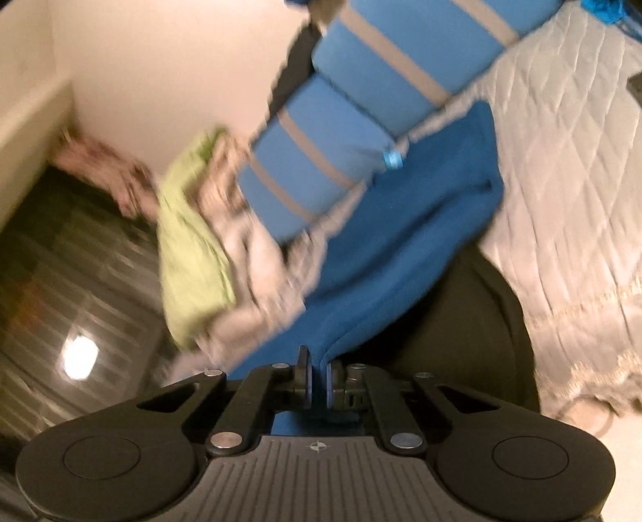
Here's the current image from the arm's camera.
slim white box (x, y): Slim white box not visible
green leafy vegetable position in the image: Not in frame
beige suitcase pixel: No beige suitcase in view
